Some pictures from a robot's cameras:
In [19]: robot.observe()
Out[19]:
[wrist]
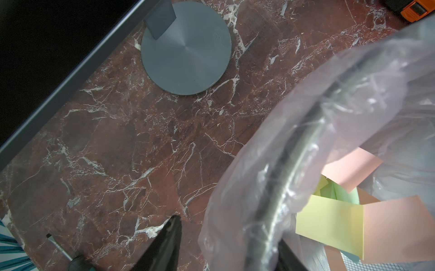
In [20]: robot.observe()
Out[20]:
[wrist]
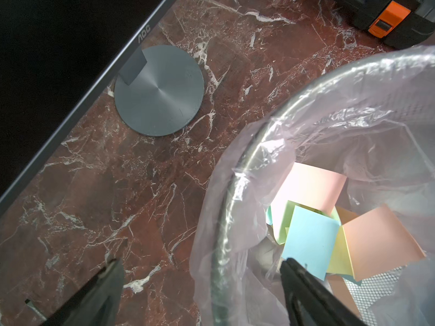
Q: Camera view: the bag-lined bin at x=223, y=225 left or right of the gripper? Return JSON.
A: {"result": "right"}
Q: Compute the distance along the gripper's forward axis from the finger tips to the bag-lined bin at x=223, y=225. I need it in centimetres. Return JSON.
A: {"result_cm": 0.7}
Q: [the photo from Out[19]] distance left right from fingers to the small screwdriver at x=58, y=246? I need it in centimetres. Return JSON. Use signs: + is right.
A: {"right_cm": -33.2}
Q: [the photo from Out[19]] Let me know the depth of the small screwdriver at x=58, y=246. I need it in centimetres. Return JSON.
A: {"result_cm": 31.8}
